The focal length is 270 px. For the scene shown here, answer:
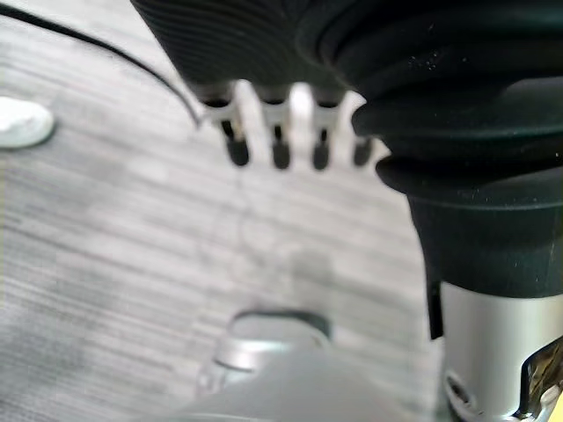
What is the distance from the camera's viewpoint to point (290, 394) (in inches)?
6.72

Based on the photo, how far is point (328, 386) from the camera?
201mm

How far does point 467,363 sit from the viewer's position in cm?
8.0

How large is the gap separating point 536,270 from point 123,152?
2.134ft

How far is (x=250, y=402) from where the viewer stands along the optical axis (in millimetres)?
154

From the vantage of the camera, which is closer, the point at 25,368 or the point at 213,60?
the point at 213,60

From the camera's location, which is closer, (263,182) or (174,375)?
(174,375)

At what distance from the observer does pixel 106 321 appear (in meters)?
0.458

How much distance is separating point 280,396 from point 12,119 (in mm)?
690

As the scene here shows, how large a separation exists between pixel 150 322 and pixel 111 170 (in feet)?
1.009

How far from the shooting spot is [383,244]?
23.41 inches

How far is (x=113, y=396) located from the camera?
1.405ft

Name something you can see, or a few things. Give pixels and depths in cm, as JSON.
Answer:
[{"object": "grey floor", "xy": [106, 228], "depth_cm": 50.5}]

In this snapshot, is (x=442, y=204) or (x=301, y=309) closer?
(x=442, y=204)

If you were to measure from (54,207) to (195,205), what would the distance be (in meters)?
0.249

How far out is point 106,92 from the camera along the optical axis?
0.580 m

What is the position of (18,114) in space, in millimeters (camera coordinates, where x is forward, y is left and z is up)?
(507, 523, 200)

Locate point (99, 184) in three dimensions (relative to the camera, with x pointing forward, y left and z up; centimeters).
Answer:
(52.5, 37.3, 6.8)
